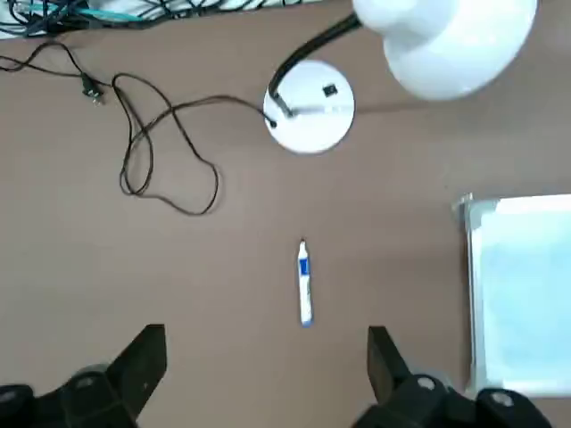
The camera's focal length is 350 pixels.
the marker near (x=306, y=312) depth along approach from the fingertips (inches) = 14
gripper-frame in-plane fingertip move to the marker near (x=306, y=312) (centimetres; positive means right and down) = [3, 14]
